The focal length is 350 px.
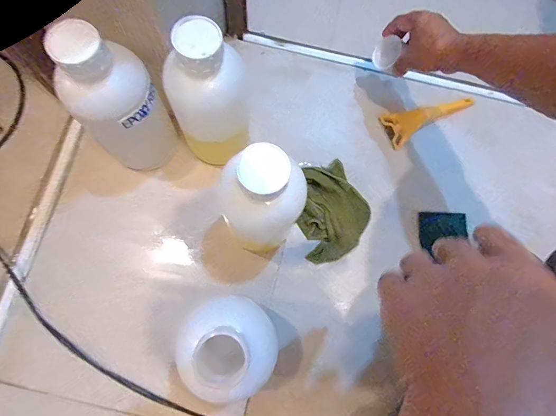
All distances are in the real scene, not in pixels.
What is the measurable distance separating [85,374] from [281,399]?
265 millimetres

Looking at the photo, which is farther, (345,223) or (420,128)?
(420,128)

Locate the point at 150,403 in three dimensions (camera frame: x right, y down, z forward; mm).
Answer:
(-166, 255, 450)

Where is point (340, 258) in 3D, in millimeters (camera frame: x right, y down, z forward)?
(92, 75, 505)

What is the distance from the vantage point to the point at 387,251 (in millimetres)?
510

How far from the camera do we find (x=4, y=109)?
56.0 centimetres

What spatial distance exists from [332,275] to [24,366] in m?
0.437

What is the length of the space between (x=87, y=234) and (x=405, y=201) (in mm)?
477

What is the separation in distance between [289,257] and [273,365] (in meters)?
0.148

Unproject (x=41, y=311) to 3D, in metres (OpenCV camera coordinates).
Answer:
(-0.318, 0.139, 0.464)

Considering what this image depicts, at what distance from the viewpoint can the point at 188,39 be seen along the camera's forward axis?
328mm

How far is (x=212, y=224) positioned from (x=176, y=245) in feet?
0.197

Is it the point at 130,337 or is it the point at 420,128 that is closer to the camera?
the point at 130,337

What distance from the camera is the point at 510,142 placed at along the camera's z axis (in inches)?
21.92

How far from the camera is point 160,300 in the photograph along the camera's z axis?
482 mm

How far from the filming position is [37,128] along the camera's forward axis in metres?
0.558

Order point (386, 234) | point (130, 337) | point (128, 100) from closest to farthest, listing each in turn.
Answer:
point (128, 100)
point (130, 337)
point (386, 234)

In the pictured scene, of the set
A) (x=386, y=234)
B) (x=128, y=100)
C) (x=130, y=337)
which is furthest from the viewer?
(x=386, y=234)

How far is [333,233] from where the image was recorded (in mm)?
505

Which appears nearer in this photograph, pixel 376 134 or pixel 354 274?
pixel 354 274

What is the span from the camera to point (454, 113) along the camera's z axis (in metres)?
0.567

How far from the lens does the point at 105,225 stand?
0.504 m

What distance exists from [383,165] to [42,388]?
0.571 m
